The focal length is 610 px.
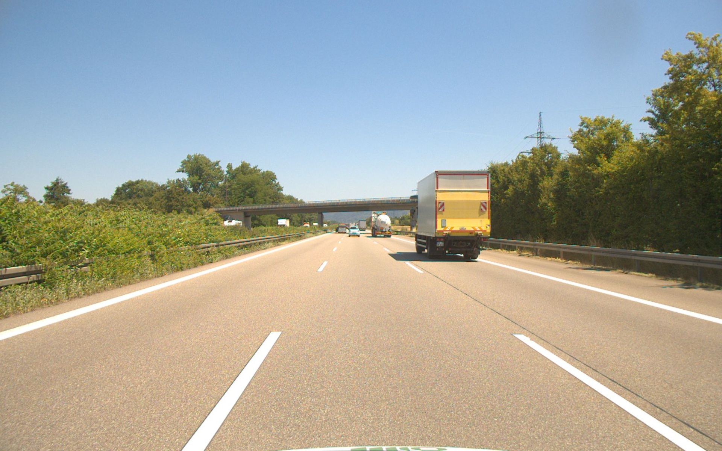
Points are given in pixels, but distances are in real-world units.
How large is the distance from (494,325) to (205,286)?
8117 mm

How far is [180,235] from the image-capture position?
2187cm

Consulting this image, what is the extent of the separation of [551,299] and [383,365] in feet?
23.8

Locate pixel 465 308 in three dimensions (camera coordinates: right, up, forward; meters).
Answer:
(1.84, -1.55, 11.34)

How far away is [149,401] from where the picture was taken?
17.3 ft

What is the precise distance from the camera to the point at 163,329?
8899 millimetres

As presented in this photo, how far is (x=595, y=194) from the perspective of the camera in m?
30.9

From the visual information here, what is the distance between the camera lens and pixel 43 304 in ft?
36.5

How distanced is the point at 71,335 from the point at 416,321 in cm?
504

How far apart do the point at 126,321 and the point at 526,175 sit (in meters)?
39.6

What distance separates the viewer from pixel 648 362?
23.0ft

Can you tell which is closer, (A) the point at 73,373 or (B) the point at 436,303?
(A) the point at 73,373

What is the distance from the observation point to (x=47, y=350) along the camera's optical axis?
7.35 m

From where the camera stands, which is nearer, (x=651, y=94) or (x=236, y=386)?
(x=236, y=386)

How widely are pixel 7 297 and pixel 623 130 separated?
1092 inches

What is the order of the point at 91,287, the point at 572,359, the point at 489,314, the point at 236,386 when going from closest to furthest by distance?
1. the point at 236,386
2. the point at 572,359
3. the point at 489,314
4. the point at 91,287

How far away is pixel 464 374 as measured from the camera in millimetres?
6319

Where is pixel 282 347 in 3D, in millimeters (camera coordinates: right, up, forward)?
(-1078, -1527, 7737)

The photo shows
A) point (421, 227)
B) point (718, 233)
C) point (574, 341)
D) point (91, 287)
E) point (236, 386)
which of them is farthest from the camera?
point (421, 227)

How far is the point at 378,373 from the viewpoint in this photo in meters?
6.36

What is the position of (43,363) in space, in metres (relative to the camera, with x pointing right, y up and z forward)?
(-3.55, -1.49, 6.66)

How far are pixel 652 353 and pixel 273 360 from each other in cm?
458
